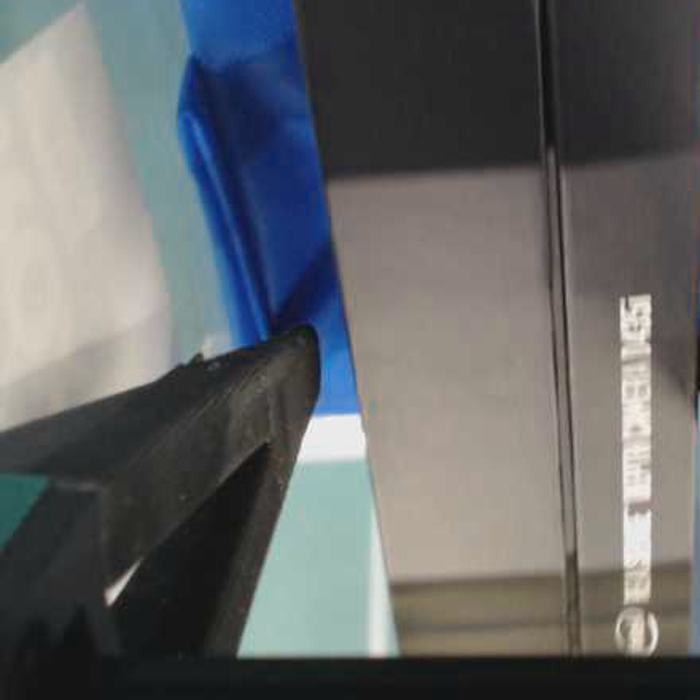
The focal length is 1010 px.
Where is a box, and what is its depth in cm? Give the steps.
Pixel: (509, 288)
Opposite edges: (346, 295), (699, 295)
Apparent size = 699 - 346 = 353 px
Real size: about 5.1 cm
Depth = focal length * real size / apparent size = 1010 * 5.1 / 353 = 14.6 cm
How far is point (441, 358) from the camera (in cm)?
15.1
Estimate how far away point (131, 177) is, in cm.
17.2
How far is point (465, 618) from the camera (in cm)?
17.7
